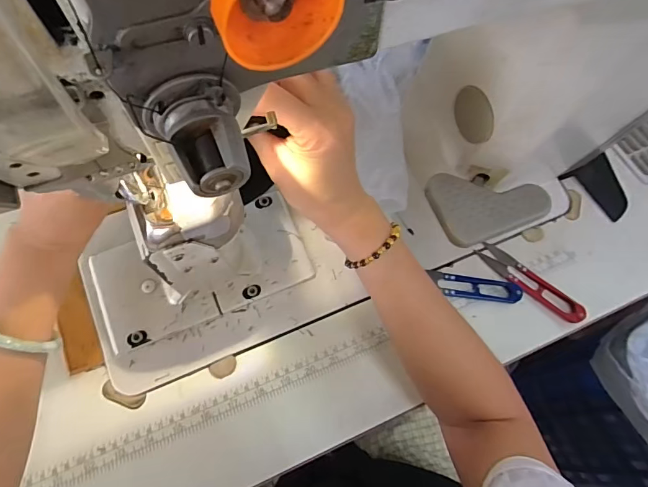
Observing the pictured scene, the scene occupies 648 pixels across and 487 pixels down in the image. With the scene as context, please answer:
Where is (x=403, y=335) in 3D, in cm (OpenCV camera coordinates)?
(6.4, 7.4, 33.7)

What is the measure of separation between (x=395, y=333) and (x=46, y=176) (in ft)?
0.86

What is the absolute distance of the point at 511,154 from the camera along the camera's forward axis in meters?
0.35

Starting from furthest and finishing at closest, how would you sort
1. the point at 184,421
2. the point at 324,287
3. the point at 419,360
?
the point at 324,287
the point at 184,421
the point at 419,360

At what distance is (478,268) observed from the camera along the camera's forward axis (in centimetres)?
44.4

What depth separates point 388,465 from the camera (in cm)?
53.3

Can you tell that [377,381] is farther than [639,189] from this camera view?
No

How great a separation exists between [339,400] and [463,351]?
0.417ft

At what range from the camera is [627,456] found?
0.56m

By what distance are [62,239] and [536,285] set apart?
423 millimetres

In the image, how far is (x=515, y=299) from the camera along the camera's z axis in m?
0.42

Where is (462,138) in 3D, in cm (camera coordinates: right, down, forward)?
(12.2, -9.2, 37.1)

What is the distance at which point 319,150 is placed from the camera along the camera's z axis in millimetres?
254

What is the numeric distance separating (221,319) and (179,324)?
0.129ft

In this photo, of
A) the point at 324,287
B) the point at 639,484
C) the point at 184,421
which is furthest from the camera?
the point at 639,484

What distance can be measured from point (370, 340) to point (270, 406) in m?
0.11

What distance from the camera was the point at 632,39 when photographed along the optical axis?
24.1 centimetres

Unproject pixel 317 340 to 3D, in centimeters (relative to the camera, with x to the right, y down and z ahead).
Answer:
(-0.6, 9.5, 40.8)

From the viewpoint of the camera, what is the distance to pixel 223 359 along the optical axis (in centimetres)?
39.6

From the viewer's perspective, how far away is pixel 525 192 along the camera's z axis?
37.5 centimetres

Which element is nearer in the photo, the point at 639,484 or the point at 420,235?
the point at 420,235

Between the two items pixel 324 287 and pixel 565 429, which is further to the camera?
pixel 565 429

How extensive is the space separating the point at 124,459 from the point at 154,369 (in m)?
0.07
